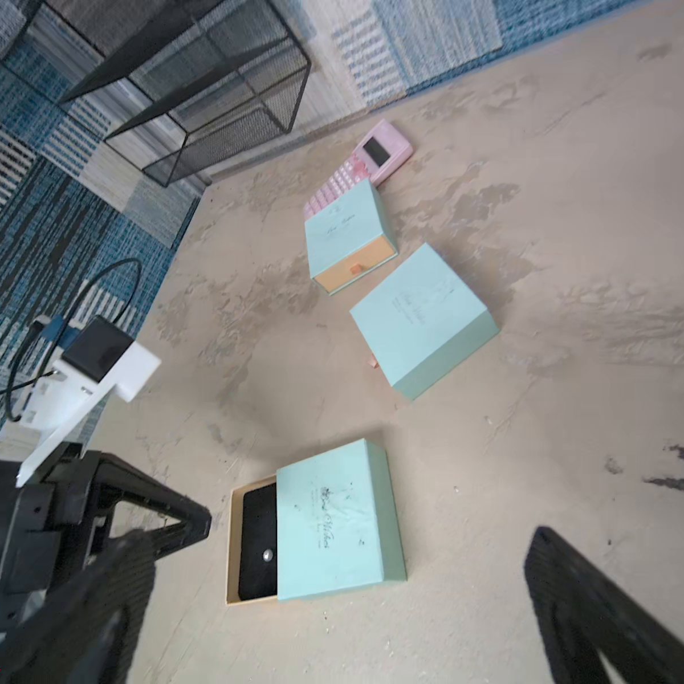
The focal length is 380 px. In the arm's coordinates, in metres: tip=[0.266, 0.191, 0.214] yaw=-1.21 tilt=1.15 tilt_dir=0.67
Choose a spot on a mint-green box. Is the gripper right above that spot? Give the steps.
Mint-green box: at (421, 317)
Where the gripper would land: (524, 595)
Error right in the image ≈ -0.026 m
Error up in the image ≈ 0.183 m
Image right, in the arm's axes = (cos(yaw), sin(yaw)) = (cos(-1.21), sin(-1.21)) = (0.353, -0.936)
Image up, in the arm's axes = (-sin(yaw), cos(yaw)) = (0.936, 0.353)
Move = error right · image right + error up · image up = -0.026 · (0.353, -0.936) + 0.183 · (0.936, 0.353) = (0.162, 0.089) m
Goal = tip + move = (0.266, 0.191) + (0.162, 0.089) = (0.428, 0.280) m
Distance to move = √(0.162² + 0.089²) = 0.185 m
Lined up (within 0.02 m)? 0.185 ≥ 0.02, so no
